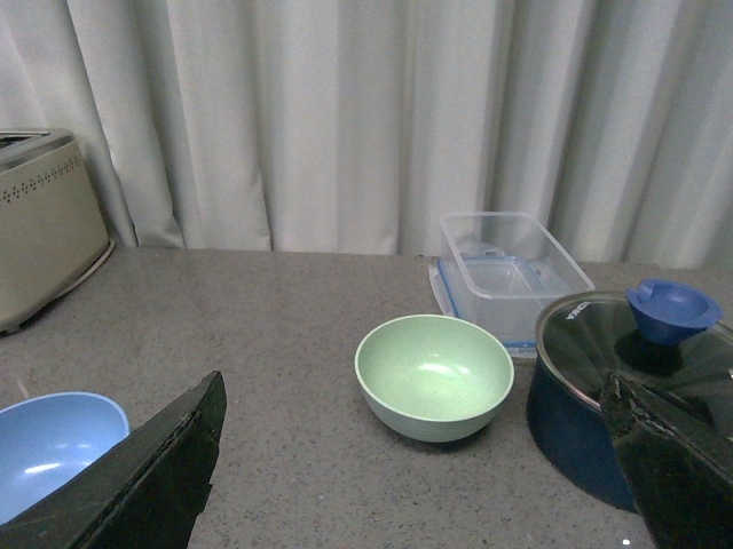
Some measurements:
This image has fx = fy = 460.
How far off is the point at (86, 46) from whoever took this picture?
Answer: 53.8 cm.
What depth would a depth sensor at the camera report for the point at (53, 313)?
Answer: 57.1 cm.
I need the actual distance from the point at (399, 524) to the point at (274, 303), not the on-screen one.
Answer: 32.7 cm.
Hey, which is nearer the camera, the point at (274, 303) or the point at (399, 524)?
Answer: The point at (399, 524).
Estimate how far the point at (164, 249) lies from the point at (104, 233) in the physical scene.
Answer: 8.6 cm.
